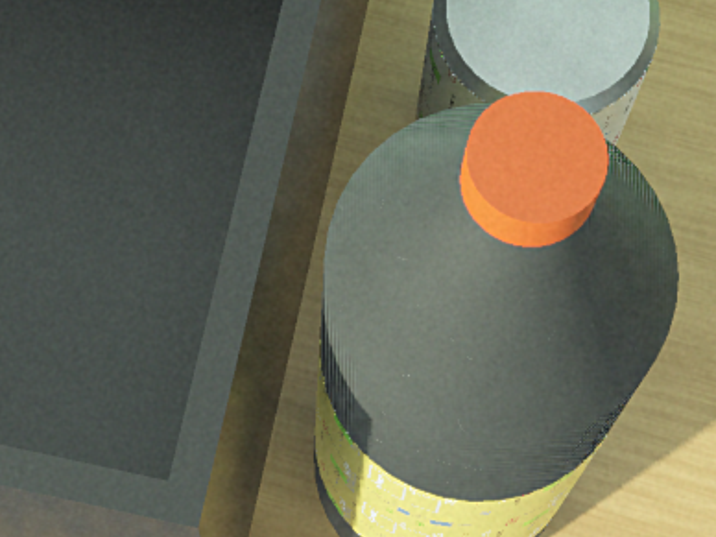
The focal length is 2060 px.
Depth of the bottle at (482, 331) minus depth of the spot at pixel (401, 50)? -30.8 cm
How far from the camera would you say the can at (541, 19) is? 66.7 cm
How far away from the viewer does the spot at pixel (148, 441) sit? 73.0 cm
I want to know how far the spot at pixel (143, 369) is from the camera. 73.8 cm
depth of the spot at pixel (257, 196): 53.0 cm
